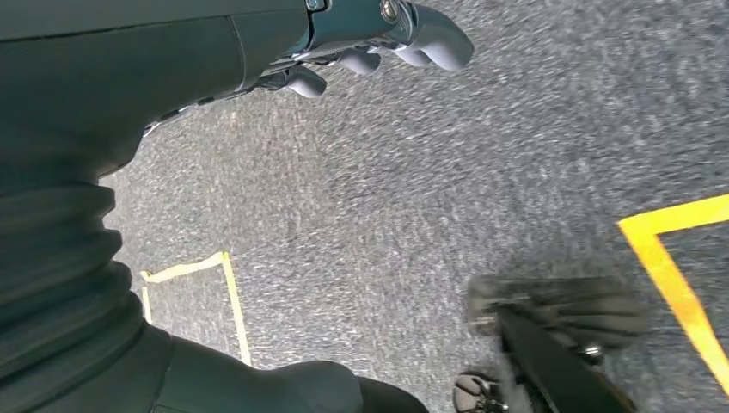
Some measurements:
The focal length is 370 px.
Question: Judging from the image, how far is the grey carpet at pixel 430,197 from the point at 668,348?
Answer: They're about 14.4 inches apart.

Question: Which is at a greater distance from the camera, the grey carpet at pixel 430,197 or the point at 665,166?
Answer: The more distant is the grey carpet at pixel 430,197.

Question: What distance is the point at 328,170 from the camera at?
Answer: It's about 28.7 inches away.

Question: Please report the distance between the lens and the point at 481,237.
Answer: 22.4 inches.

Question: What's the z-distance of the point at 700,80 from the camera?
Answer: The camera is 17.1 inches from the point at 700,80.

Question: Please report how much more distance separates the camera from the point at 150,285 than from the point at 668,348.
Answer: Depth difference is 24.7 inches.

